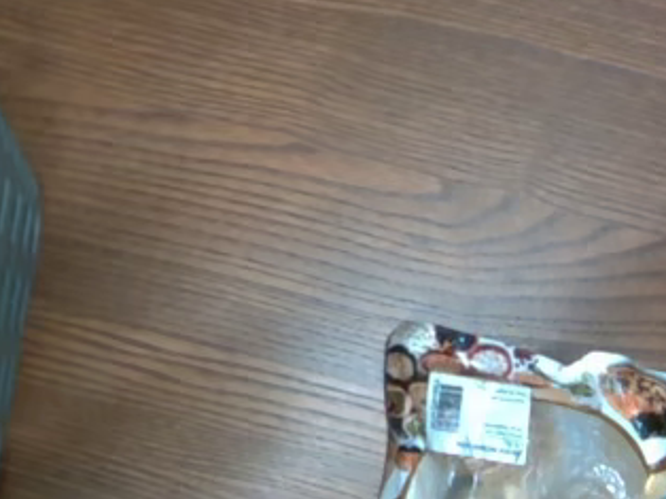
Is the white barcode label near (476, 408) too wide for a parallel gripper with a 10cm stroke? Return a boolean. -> False
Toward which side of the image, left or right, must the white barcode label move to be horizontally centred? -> Left
